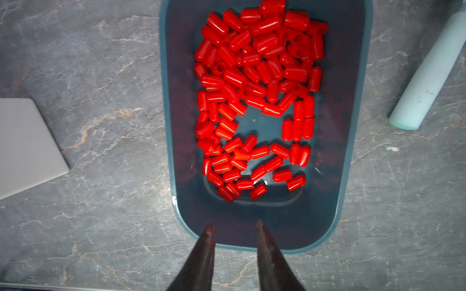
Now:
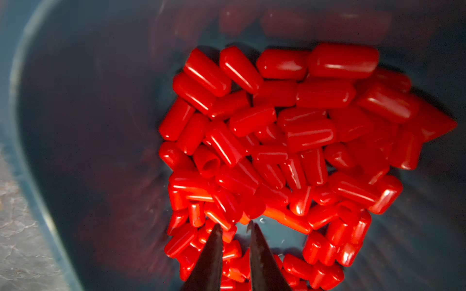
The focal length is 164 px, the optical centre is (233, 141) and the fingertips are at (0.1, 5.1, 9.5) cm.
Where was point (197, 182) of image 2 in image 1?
[214, 80]
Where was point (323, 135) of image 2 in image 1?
[272, 41]
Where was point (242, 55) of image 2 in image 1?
[233, 14]
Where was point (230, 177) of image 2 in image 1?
[230, 73]
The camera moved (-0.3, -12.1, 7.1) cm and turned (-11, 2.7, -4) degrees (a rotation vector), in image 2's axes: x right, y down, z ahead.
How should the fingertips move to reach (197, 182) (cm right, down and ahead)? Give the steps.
In image 1: (214, 80)
Lens distortion: small, but non-square pixels can throw off triangulation
Estimated depth ≈ 9.5 cm
Right of the camera ≈ -2.1 cm
Down from the camera ≈ 2.2 cm
Offset = (right, down, depth) - fingertips = (-2.1, 2.2, 9.5) - (0.1, 5.1, 9.5) = (-2.2, -2.9, 0.0) cm
Between the fingers? no
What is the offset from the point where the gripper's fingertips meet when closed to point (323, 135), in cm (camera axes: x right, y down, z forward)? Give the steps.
In image 1: (272, 41)
Lens distortion: small, but non-square pixels can throw off triangulation
Estimated depth ≈ 7.8 cm
Right of the camera = (x - centre x) × depth / focal length = (323 - 233) × 7.8 / 164 = 4.3 cm
Down from the camera = (y - centre y) × depth / focal length = (135 - 141) × 7.8 / 164 = -0.3 cm
Offset = (right, down, depth) - fingertips = (4.3, -0.3, 7.8) - (0.1, 5.1, 9.5) = (4.2, -5.4, -1.7) cm
Between the fingers? no
